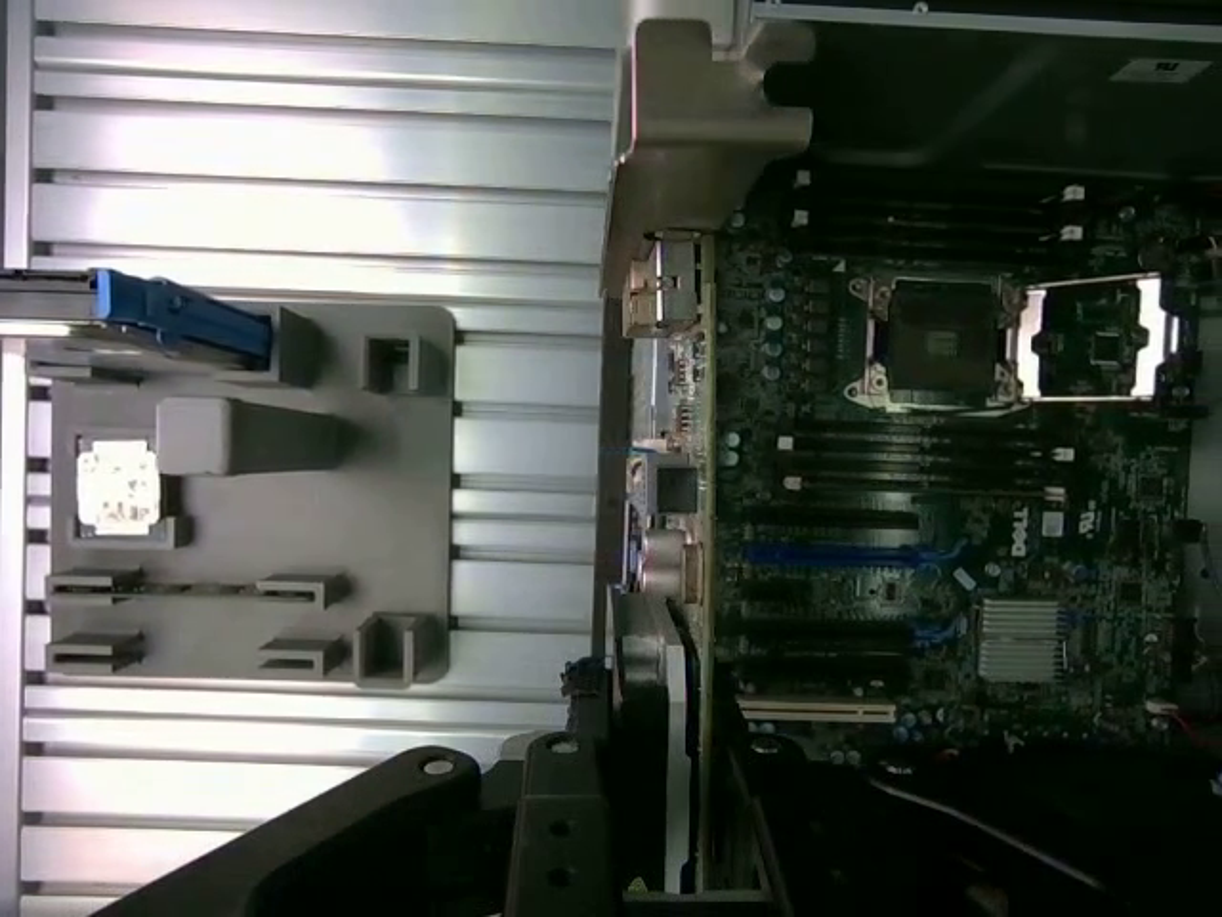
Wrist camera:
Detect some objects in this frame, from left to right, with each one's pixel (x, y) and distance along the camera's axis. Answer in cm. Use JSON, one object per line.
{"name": "blue plastic part", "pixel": [172, 314], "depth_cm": 28.6}
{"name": "black ram slot", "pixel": [781, 514], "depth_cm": 40.1}
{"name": "black ram slot", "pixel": [791, 484], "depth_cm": 38.2}
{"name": "black ram slot", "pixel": [812, 432], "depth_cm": 39.8}
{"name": "black ram slot", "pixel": [831, 442], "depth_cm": 39.9}
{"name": "blue plastic part", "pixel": [842, 556], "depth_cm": 40.2}
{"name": "black ram slot", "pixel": [846, 247], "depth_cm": 39.7}
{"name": "black ram slot", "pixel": [850, 467], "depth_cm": 40.0}
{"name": "black ram slot", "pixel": [879, 209], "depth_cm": 39.6}
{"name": "black ram slot", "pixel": [883, 459], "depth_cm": 40.1}
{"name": "black ram slot", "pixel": [911, 484], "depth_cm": 40.1}
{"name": "black ram slot", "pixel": [919, 228], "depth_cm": 39.7}
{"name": "blue plastic part", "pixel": [925, 637], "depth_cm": 39.7}
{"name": "green computer motherboard", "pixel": [951, 430], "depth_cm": 40.1}
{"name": "silver heatsink", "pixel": [1020, 640], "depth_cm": 40.1}
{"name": "black ram slot", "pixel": [1020, 193], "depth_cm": 39.6}

